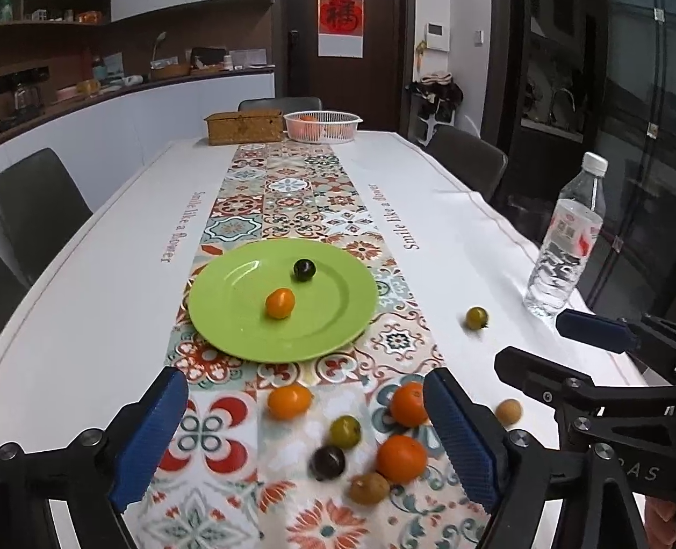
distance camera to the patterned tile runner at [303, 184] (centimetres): 70
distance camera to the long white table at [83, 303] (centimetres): 35
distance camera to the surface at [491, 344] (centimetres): 35
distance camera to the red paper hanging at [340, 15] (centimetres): 184
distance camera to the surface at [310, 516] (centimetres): 19
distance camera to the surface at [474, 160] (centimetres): 77
